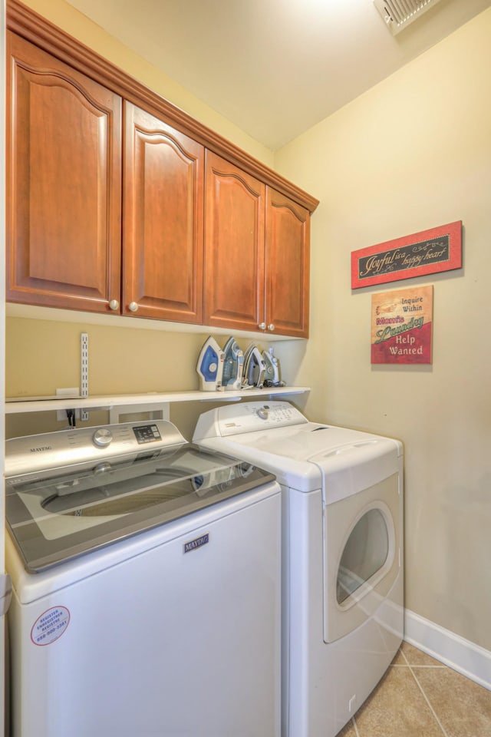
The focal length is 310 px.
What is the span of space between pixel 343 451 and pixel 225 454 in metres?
0.51

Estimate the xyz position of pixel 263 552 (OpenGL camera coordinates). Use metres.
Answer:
(0.06, -0.58, -0.98)

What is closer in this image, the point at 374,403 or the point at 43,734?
the point at 43,734

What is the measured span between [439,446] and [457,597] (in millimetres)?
682

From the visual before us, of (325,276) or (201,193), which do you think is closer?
(201,193)

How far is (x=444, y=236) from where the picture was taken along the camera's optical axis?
1.44m

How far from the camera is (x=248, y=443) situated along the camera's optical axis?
1.42m

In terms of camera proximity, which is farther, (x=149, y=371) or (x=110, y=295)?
(x=149, y=371)

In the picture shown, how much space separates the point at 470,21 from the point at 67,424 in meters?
2.53

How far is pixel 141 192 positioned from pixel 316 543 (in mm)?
1464

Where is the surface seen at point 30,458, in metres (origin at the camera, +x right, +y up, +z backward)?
(-0.76, -0.32, -1.08)

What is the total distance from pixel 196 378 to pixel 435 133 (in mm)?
1743

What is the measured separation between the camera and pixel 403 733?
1154 millimetres

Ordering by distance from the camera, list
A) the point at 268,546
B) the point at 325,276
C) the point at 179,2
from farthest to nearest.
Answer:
1. the point at 325,276
2. the point at 179,2
3. the point at 268,546

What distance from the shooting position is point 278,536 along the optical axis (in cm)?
103

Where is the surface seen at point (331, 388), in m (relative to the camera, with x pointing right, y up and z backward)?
(0.53, -0.13, -1.91)

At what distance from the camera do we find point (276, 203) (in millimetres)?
1792

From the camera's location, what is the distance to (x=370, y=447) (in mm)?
1350

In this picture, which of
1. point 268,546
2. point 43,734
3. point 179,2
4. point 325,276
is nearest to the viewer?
point 43,734

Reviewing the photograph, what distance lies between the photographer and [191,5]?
4.31ft

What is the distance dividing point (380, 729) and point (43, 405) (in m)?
1.76

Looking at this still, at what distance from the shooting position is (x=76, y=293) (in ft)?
3.54

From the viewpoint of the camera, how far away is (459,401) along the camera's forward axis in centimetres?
142
